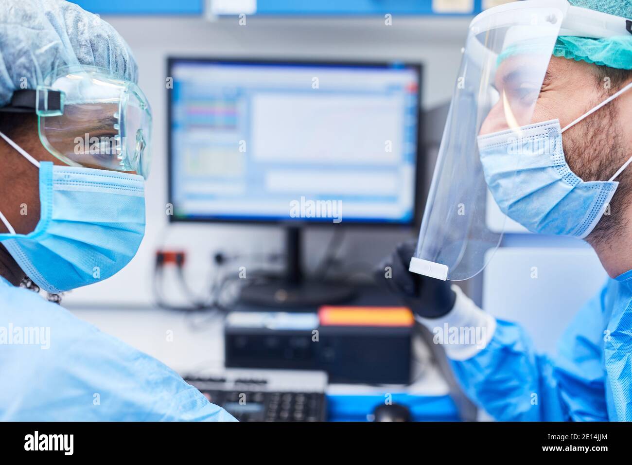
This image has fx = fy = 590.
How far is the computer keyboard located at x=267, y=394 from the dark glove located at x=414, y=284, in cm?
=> 30.0
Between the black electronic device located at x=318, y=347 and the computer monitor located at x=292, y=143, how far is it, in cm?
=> 42.3
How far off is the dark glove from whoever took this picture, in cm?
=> 97.3
